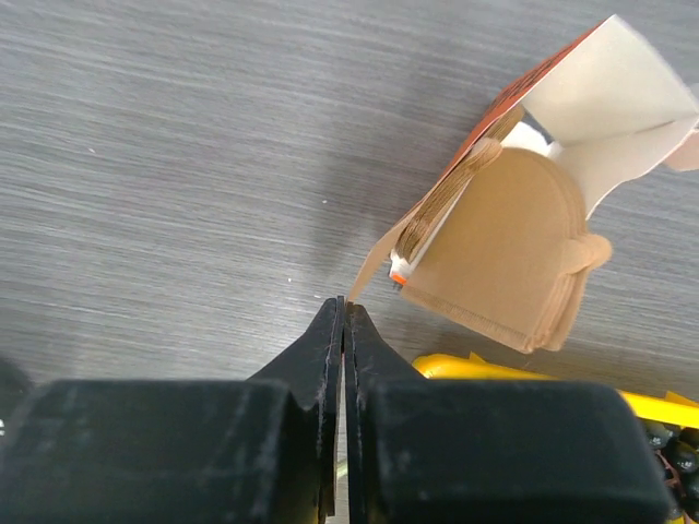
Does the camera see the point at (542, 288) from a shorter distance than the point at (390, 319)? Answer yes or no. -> Yes
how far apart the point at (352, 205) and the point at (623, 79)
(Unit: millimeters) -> 163 mm
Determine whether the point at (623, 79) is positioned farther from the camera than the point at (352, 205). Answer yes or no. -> No
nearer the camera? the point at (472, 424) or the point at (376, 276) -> The point at (472, 424)
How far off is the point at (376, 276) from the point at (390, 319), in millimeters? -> 31 mm
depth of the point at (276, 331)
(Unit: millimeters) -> 290 mm
